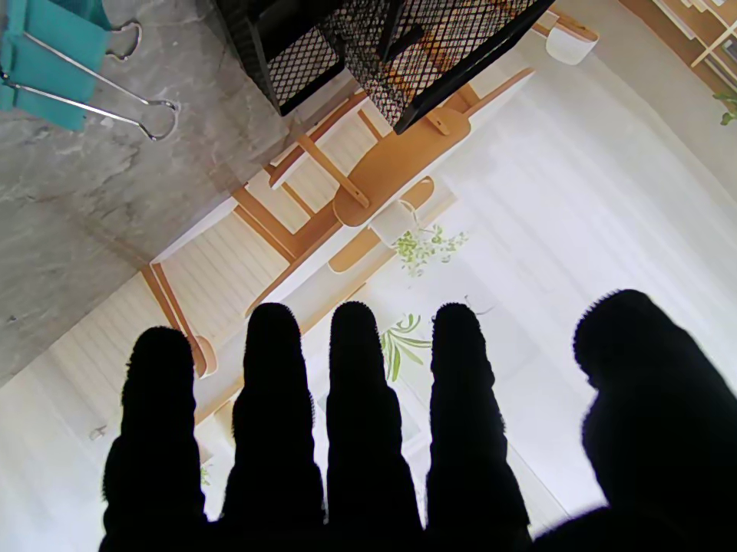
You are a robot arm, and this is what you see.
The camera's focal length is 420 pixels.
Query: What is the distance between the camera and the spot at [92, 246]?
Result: About 33.8 cm.
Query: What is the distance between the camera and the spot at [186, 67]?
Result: About 23.0 cm.
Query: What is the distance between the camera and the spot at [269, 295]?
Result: About 48.3 cm.
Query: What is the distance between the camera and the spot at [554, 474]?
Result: About 41.6 cm.
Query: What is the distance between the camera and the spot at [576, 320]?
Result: About 42.6 cm.
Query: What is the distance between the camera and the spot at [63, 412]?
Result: About 47.7 cm.
